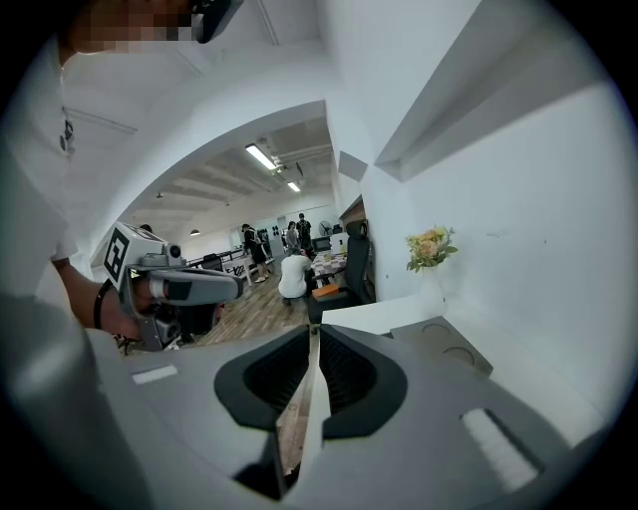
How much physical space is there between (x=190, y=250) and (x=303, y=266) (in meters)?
4.75

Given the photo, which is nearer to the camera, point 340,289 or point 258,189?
point 340,289

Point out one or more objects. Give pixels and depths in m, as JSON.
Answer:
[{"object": "lid", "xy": [446, 349], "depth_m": 0.268}]

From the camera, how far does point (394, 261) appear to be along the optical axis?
36.07 inches

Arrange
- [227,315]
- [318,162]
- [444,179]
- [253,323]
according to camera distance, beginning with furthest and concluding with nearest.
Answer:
[318,162] > [227,315] > [253,323] > [444,179]

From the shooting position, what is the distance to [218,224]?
14.221 ft

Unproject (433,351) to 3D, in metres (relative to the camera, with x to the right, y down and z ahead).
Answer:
(0.284, 0.241, 0.281)

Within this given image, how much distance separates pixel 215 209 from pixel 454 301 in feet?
18.76

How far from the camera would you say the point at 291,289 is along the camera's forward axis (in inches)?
85.58

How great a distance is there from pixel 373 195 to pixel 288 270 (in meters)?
1.65

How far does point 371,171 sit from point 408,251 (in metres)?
0.56

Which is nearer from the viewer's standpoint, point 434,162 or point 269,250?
point 434,162

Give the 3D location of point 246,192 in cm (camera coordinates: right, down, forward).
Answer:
(-225.2, -192.9, 423.2)

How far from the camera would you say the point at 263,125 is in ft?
3.36

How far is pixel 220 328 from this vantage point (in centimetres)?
195.1

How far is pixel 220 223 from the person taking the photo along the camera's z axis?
4.34m

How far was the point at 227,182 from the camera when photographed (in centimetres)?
389.5

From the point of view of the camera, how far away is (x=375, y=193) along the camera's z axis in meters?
0.87
